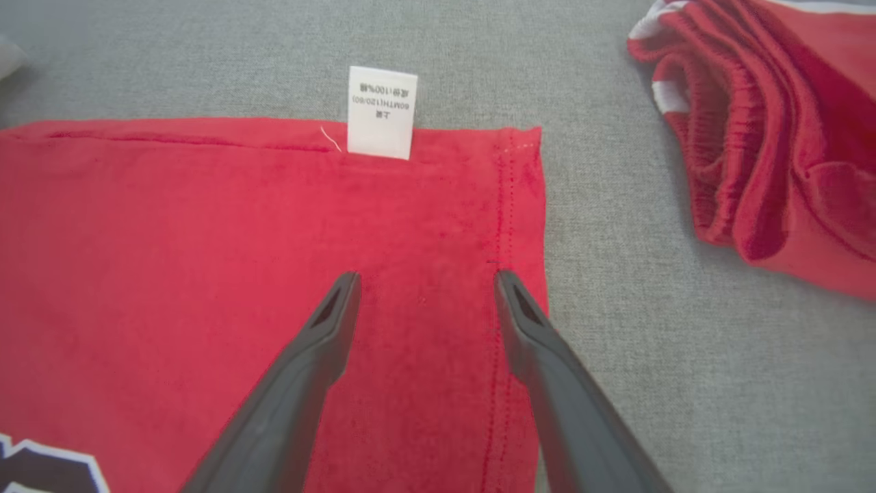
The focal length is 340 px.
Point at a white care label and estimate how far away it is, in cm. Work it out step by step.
Position in the image: (381, 100)
Endpoints: (348, 109), (413, 116)
Span in the image = √((413 - 348)² + (116 - 109)²) = 65 px
Actual span ≈ 2.5 cm
Depth = focal length · actual span / span in the image = 340 · 2.5 / 65 = 13.1 cm
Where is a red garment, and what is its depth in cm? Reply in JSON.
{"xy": [764, 72], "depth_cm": 10.9}
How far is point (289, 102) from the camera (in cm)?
16.0
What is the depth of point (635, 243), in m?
0.14
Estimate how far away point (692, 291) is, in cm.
13.1
